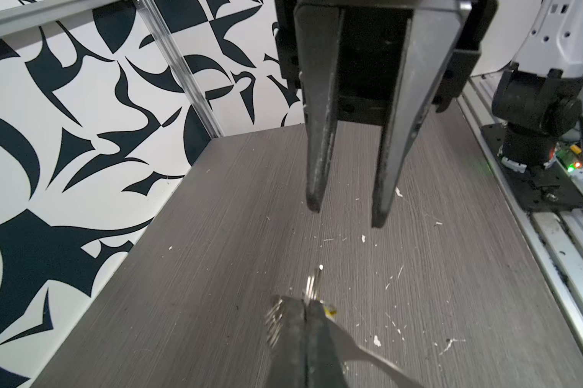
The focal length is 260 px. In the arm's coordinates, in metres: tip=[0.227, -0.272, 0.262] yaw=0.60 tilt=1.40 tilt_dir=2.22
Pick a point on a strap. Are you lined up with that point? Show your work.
Strap: pixel (364, 356)
Going straight down, the gripper lands: below the picture
Offset right in the picture ~ -0.007 m
Offset up in the picture ~ 0.070 m
Picture right, in the arm's axes = (cos(yaw), sin(yaw)) = (cos(0.60), sin(0.60)) = (0.825, 0.565)
Picture up, in the arm's axes = (-sin(yaw), cos(yaw)) = (-0.565, 0.825)
Move = offset right * picture right + offset up * picture up = -0.007 * (0.825, 0.565) + 0.070 * (-0.565, 0.825) = (-0.045, 0.054) m
New position = tip + move = (0.227, -0.272) + (-0.045, 0.054) = (0.182, -0.218) m
Distance to move = sqrt((-0.045)**2 + 0.054**2) = 0.070 m
Lined up (within 0.02 m)? 0.070 >= 0.02, so no
